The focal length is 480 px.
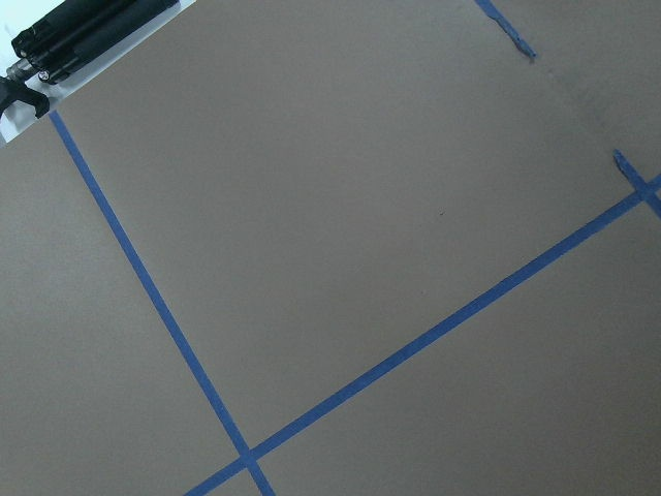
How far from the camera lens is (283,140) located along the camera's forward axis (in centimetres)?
45.1

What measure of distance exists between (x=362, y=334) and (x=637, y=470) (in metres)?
0.237

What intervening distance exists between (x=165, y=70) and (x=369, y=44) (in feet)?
0.671

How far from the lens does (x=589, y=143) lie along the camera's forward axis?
0.404m

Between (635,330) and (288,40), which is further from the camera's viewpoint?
(288,40)

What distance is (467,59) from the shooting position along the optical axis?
0.431 m

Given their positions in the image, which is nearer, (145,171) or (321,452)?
(321,452)

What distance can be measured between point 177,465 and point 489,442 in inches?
10.67

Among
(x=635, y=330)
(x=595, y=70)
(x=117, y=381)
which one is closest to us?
(x=635, y=330)

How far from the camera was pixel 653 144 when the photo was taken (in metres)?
0.395

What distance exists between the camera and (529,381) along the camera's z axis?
389 mm

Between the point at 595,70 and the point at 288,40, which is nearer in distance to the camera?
the point at 595,70

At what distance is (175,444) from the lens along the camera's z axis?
43.1 centimetres

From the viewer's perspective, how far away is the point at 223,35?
0.475m

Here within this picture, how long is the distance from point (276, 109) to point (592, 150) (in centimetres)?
28.2

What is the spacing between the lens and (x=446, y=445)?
15.51 inches

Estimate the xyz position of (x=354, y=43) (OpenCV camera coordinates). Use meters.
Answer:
(0.023, -0.194, 0.451)

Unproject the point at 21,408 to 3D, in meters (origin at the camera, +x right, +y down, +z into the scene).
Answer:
(-0.298, 0.153, 0.460)

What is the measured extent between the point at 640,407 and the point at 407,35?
371mm

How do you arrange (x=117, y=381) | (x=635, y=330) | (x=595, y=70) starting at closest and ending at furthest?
(x=635, y=330) < (x=595, y=70) < (x=117, y=381)

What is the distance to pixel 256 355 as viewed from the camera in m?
0.429

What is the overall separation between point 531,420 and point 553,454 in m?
0.030

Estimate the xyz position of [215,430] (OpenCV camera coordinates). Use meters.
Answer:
(-0.102, 0.160, 0.426)
